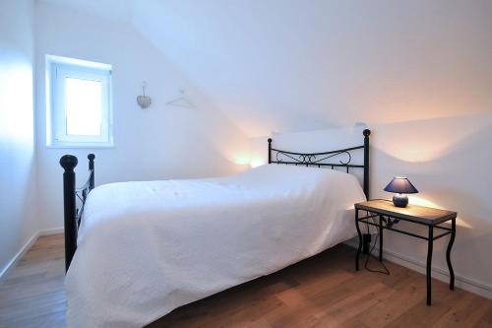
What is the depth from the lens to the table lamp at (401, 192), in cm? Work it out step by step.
Edge pixels: (386, 184), (407, 205)
Real size across the view: about 21.5 cm
Size in pixels = sqrt((407 - 386)^2 + (205 - 184)^2) = 30 px
Focal length: about 230 px
Depth = focal length * real size / size in pixels = 230 * 21.5 / 30 = 164.8 cm
